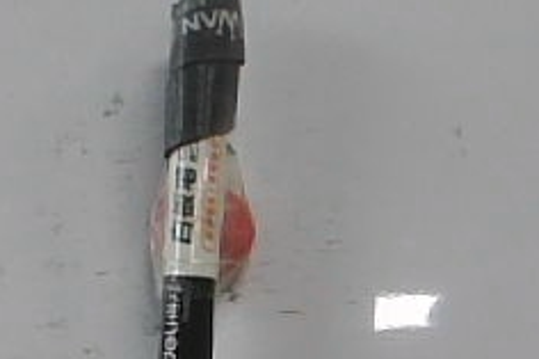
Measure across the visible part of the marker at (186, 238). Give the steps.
Physical size ≈ 1.6 cm
Edge pixels: (163, 237), (220, 241)
Size in the image = √((220 - 163)² + (241 - 237)²) = 57 px
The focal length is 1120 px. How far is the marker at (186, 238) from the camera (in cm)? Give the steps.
Distance = focal length × physical size / size in the image = 1120 × 1.6 / 57 = 31.4 cm
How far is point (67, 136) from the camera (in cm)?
33.6
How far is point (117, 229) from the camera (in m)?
0.33
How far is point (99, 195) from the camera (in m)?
0.34
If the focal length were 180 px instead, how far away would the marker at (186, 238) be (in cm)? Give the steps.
Distance = focal length × physical size / size in the image = 180 × 1.6 / 57 = 5.1 cm
